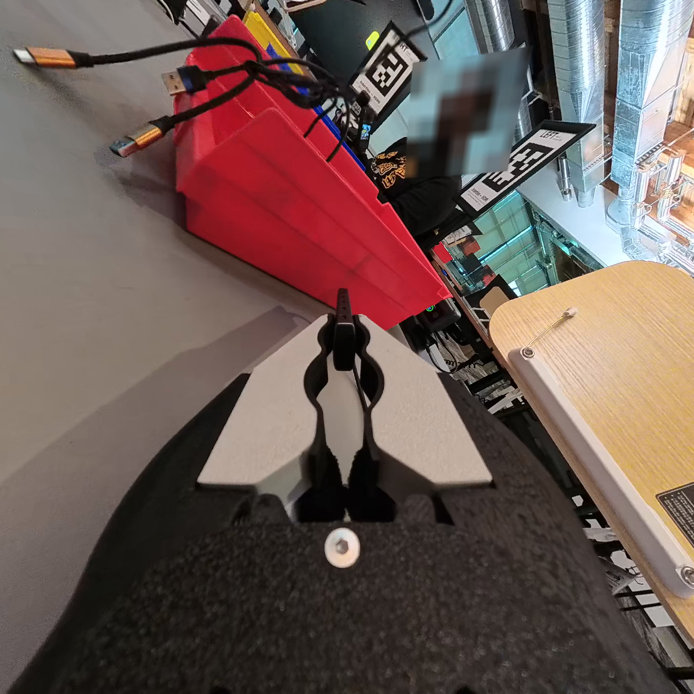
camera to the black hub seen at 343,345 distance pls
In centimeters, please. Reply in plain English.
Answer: The black hub seen at 343,345 has a depth from the camera of 12.2 cm.
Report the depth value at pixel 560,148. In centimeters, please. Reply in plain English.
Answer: Measured from the camera, pixel 560,148 is 71.6 cm away.
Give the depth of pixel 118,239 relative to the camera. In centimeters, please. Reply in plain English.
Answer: Relative to the camera, pixel 118,239 sits at a depth of 16.1 cm.
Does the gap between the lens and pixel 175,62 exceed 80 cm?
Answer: No.
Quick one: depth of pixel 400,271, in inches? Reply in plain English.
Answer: In camera coordinates, pixel 400,271 has a depth of 11.7 in.
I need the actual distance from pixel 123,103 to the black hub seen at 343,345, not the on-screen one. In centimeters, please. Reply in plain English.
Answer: distance from pixel 123,103 to the black hub seen at 343,345 is roughly 29.5 cm
